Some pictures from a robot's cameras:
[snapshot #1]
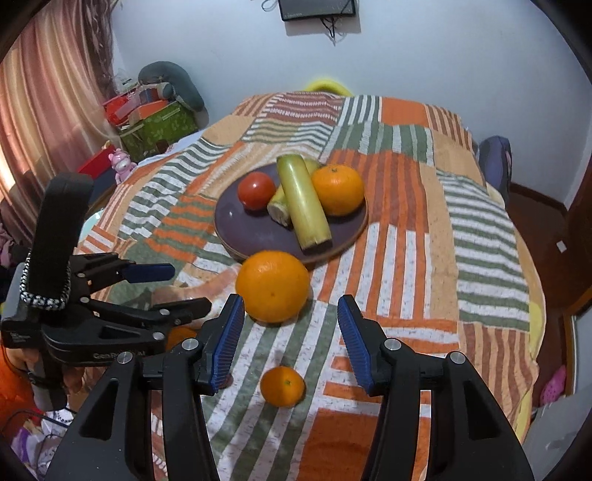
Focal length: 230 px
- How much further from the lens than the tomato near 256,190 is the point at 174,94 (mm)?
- 931 millimetres
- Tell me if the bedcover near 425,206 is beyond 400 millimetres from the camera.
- No
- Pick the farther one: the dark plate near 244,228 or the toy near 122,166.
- The toy
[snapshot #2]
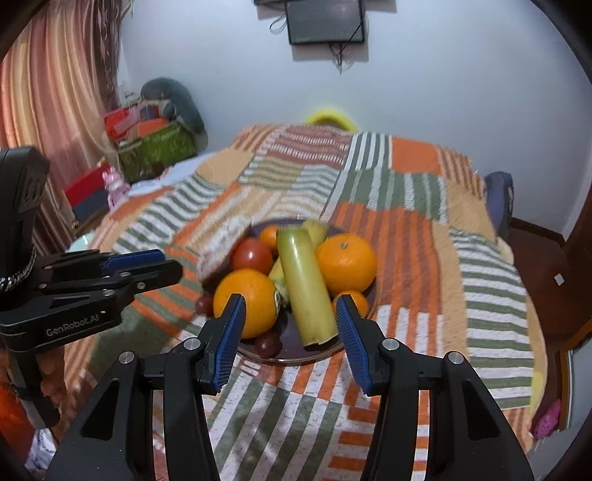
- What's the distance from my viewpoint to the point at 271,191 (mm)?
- 411 millimetres
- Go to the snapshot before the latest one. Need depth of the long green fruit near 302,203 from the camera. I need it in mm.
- 228 millimetres
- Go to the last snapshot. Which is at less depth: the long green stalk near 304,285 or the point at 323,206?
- The long green stalk near 304,285
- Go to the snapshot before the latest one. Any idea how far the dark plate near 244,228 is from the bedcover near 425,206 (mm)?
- 240 millimetres
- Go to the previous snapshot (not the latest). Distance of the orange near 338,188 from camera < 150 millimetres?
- No
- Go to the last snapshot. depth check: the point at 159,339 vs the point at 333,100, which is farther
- The point at 333,100
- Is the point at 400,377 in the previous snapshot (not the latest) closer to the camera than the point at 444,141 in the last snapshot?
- Yes
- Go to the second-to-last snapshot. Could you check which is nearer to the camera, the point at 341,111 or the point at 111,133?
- The point at 341,111
